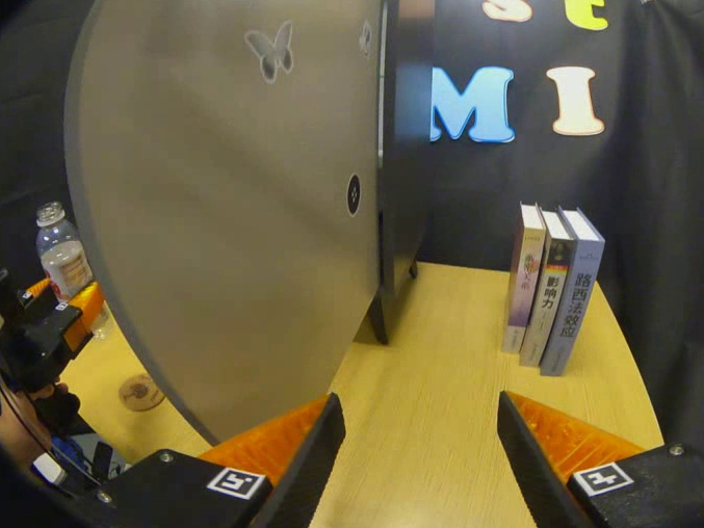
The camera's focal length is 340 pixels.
Q1. Next: the wooden table near x=437, y=388 or point x=575, y=38, which is closer to the camera?
A1. The wooden table near x=437, y=388.

Q2. Please give distance of the wooden table near x=437, y=388 from point x=575, y=38. No need to be exact.
A2. Approximately 119 cm.

Q3. Measured from the camera, is point x=591, y=219 farther than point x=528, y=263?
A3. Yep.

Q4. Which one is less deep in the scene, point x=251, y=151 or point x=573, y=378?
A4. Point x=251, y=151.

Q5. Please determine how far apart point x=621, y=259 and point x=591, y=219 are. No need to be exact.
A5. Approximately 16 cm.

Q6. Camera distance of point x=621, y=259? No need to be exact.
A6. Approximately 70 cm.

Q7. How far does point x=217, y=436 lie from the point of view of this shot? No need to be exact.
A7. Approximately 14 cm.

Q8. dist point x=573, y=378 to point x=251, y=151? No need to be exact.
A8. Approximately 49 cm.

